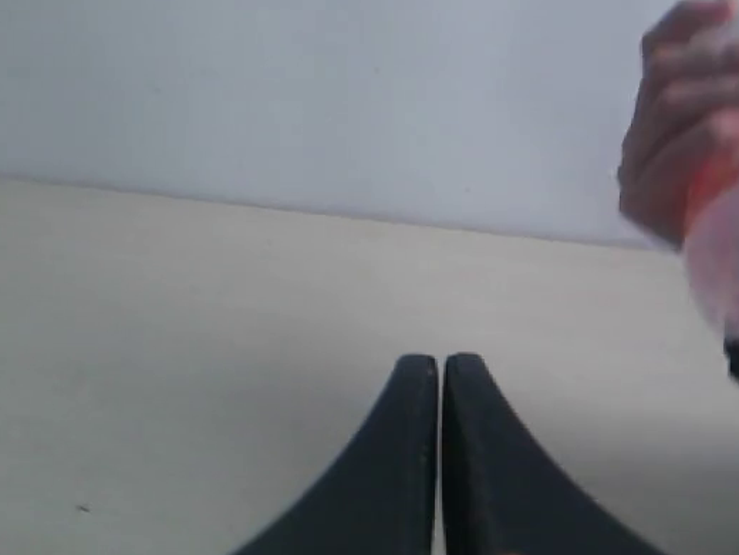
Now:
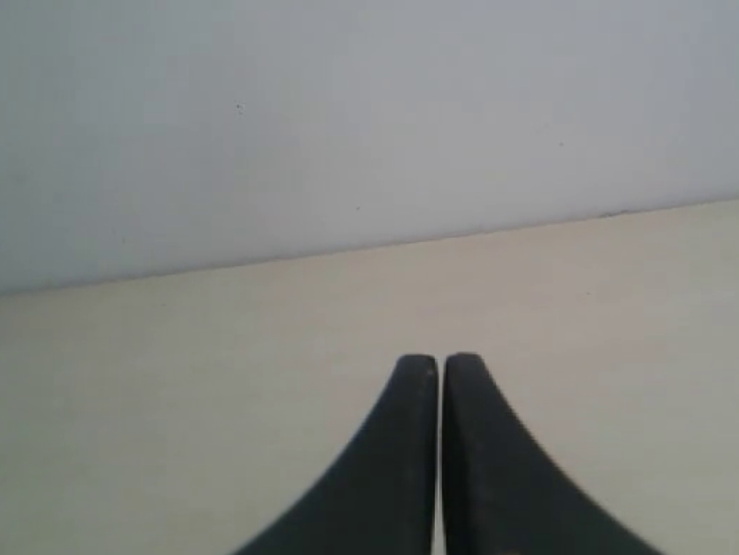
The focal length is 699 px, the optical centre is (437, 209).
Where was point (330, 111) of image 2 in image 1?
[466, 97]
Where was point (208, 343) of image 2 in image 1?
[307, 301]
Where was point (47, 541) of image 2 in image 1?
[147, 477]
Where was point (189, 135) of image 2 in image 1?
[325, 90]
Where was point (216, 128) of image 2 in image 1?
[352, 89]
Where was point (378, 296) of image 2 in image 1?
[474, 292]
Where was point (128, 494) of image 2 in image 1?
[222, 448]
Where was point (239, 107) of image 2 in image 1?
[379, 74]
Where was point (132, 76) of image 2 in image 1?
[284, 23]
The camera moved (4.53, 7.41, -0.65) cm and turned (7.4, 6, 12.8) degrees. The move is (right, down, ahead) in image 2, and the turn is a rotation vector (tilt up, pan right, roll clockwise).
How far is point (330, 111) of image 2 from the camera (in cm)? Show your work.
Same point in image 1: (466, 97)
Lens distortion: small
With the camera's turn undone = (466, 97) rotated by (-7.4, -6, -12.8) degrees = (378, 192)
Shift in y = 192 − 111 = 81 px
Pixels from centre = 192 − 209 = -17 px
Depth = (focal length × move down − pixels from centre × move ahead) ÷ shift = (699 × 7.41 − (-17) × (-0.65)) ÷ 81 = (5179.59 − 11.05) ÷ 81 = 5168.54 ÷ 81 = 63.8 cm
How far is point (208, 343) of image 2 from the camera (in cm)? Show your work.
Same point in image 1: (307, 301)
Lens distortion: small
With the camera's turn undone = (307, 301) rotated by (-7.4, -6, -12.8) degrees = (261, 434)
Shift in y = 434 − 343 = 91 px
Pixels from centre = 434 − 209 = 225 px
Depth = (focal length × move down − pixels from centre × move ahead) ÷ shift = (699 × 7.41 − 225 × (-0.65)) ÷ 91 = (5179.59 − (-146.25)) ÷ 91 = 5325.84 ÷ 91 = 58.5 cm
